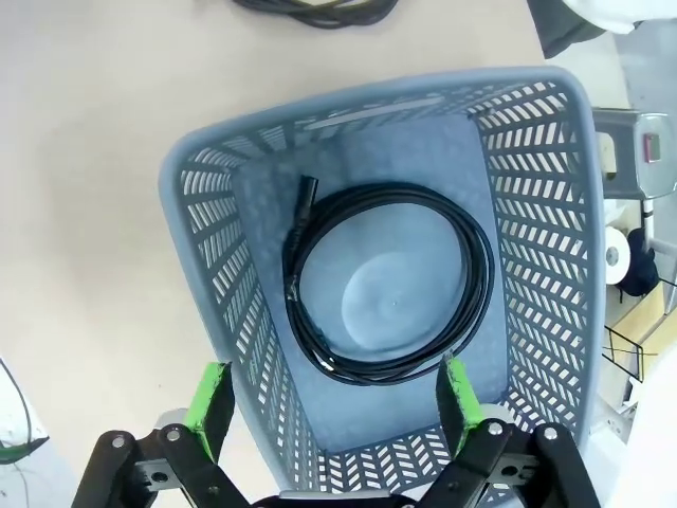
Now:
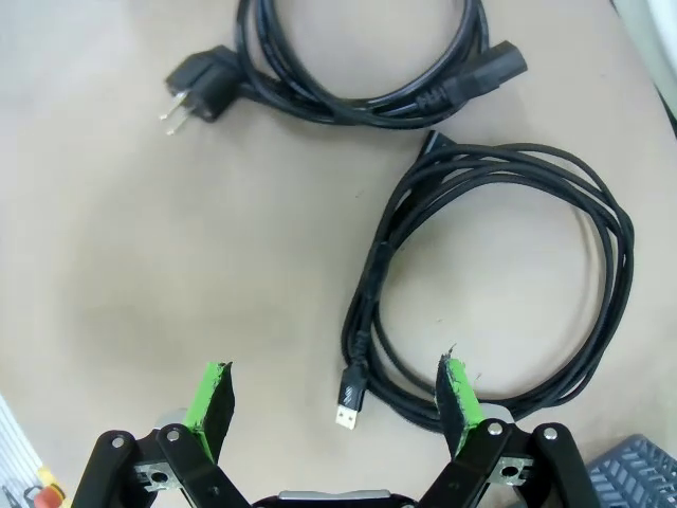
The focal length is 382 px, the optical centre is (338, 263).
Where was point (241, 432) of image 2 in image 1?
[109, 25]
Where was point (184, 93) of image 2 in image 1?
out of view
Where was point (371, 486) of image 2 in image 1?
[191, 77]
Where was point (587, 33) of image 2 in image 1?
out of view
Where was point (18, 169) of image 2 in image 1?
out of view
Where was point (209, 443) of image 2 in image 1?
on the gripper
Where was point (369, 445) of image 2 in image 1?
[199, 34]
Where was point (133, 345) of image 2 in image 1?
out of view
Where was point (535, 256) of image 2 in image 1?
out of view
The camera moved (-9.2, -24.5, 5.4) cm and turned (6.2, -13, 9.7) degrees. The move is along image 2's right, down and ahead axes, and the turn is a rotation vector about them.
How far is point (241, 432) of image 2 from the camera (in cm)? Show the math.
Match in image 1: (109, 25)
Lens distortion: too large to triangulate
Estimated depth ≈ 22.7 cm
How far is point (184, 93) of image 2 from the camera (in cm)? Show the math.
Match in image 1: out of view, so can't triangulate
Estimated depth ≈ 17.2 cm
